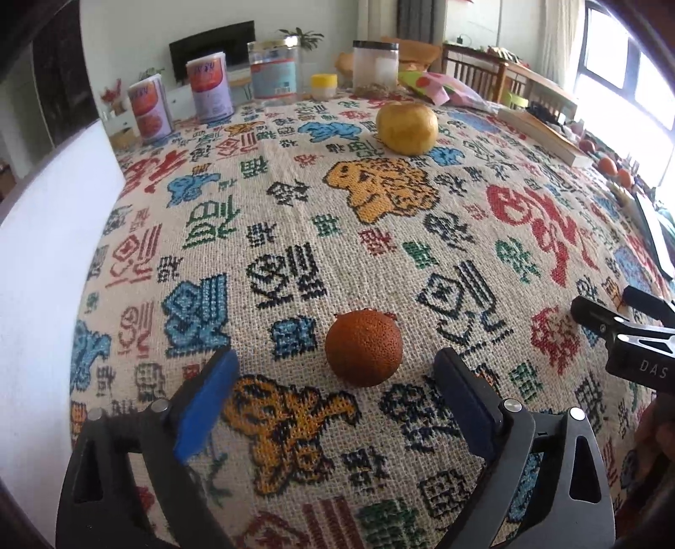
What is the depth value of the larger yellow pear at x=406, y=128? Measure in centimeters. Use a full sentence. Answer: From the lens, the larger yellow pear at x=406, y=128 is about 20.8 centimeters away.
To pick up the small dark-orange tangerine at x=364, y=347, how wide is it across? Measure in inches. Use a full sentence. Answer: The width across the small dark-orange tangerine at x=364, y=347 works out to 1.2 inches.
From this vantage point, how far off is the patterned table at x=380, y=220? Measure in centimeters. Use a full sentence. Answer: The patterned table at x=380, y=220 is at a depth of 17.3 centimeters.
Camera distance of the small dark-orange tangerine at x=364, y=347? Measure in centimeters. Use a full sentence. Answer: The small dark-orange tangerine at x=364, y=347 has a depth from the camera of 9.3 centimeters.
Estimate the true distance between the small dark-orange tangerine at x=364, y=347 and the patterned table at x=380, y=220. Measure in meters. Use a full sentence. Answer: The estimated distance from the patterned table at x=380, y=220 to the small dark-orange tangerine at x=364, y=347 is 0.105 meters.
